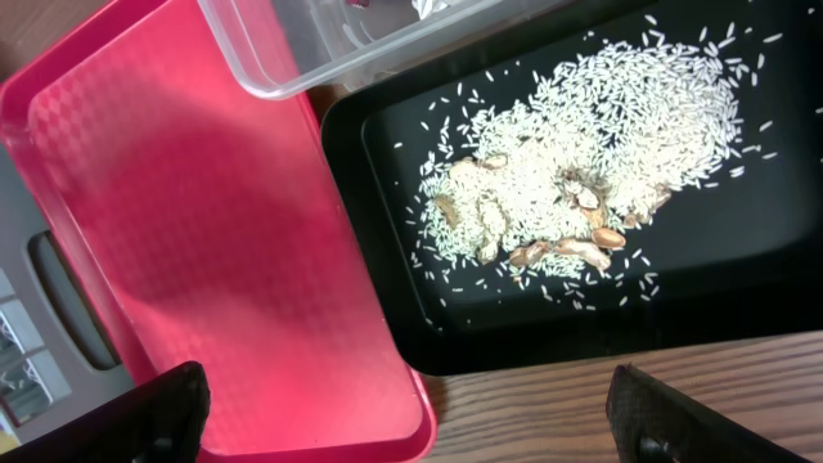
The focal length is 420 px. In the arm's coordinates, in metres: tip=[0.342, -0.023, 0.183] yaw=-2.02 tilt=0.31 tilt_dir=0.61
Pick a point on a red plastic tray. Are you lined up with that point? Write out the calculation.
Red plastic tray: pixel (172, 166)
Spot straight below the gripper: (486, 208)
Error right in the picture ~ -0.253 m
Error up in the picture ~ 0.016 m
Picture right, in the arm's axes = (cos(yaw), sin(yaw)) = (cos(-2.02), sin(-2.02)) = (-0.434, -0.901)
Picture up, in the arm's axes = (-sin(yaw), cos(yaw)) = (0.901, -0.434)
Move = error right * picture right + error up * picture up = -0.253 * (-0.434, -0.901) + 0.016 * (0.901, -0.434) = (0.124, 0.221) m
Goal = tip + move = (0.342, -0.023) + (0.124, 0.221) = (0.466, 0.198) m
Length of the move = sqrt(0.124**2 + 0.221**2) = 0.253 m
Lined up (within 0.02 m)? 0.253 >= 0.02, so no
